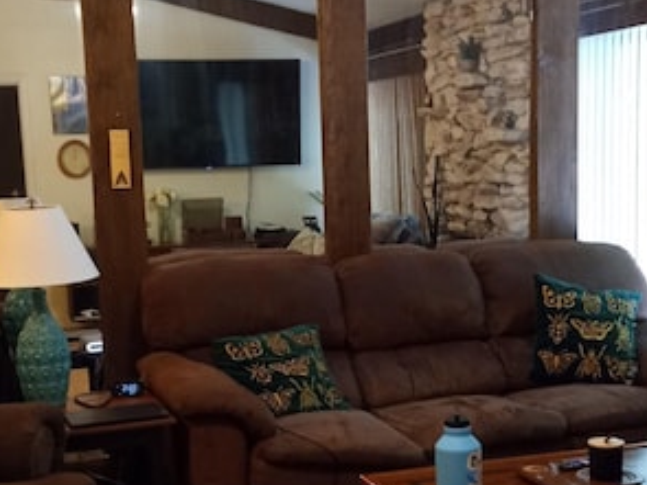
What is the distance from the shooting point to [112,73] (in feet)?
13.2

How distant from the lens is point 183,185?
4.28 metres

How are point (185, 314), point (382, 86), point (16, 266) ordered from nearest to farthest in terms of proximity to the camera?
point (16, 266), point (185, 314), point (382, 86)

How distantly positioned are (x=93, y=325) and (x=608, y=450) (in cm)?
205

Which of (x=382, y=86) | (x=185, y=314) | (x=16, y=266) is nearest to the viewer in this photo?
(x=16, y=266)

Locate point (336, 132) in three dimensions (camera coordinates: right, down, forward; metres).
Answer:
(0.05, -0.44, 4.39)

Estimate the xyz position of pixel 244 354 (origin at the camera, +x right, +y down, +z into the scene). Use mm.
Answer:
(-277, 392, 3758)

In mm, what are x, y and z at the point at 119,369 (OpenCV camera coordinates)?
(-770, 480, 4036)

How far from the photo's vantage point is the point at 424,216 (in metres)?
4.89

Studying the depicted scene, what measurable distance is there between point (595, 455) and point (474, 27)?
266 centimetres

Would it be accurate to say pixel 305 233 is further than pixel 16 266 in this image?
Yes

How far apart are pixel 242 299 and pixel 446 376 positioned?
2.78ft

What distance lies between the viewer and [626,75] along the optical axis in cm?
501

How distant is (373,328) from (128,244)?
988 millimetres

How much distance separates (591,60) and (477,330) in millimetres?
1594

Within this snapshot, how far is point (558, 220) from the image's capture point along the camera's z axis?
4.84m

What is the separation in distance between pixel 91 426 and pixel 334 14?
80.8 inches

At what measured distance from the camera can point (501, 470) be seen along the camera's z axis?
9.97ft

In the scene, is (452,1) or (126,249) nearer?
(126,249)

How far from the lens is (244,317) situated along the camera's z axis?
3939mm

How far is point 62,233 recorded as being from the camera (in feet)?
10.7

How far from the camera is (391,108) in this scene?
4.69m
